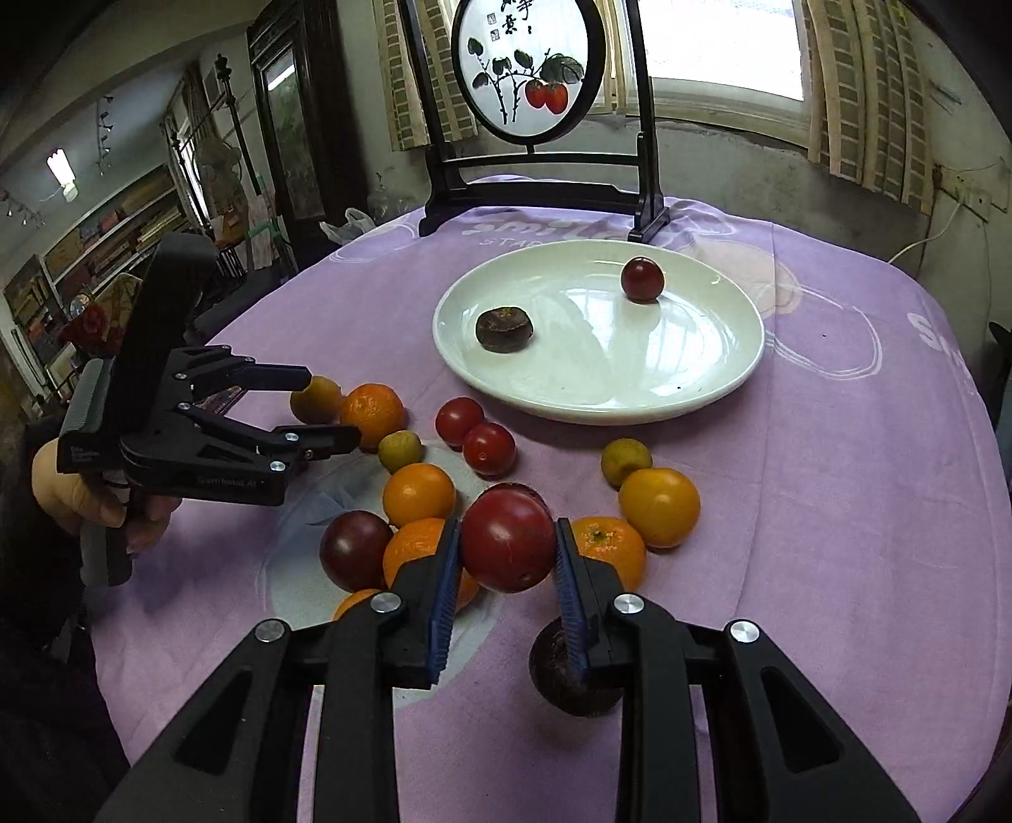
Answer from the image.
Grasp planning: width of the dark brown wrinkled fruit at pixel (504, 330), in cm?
4.2 cm
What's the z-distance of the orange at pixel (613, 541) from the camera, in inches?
6.0 in
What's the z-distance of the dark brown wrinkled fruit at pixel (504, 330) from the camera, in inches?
10.9 in
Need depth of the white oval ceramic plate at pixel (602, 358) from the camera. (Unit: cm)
27.3 cm
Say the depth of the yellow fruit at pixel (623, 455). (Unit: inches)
7.6 in
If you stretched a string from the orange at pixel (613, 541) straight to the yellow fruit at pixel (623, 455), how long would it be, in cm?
5.5 cm
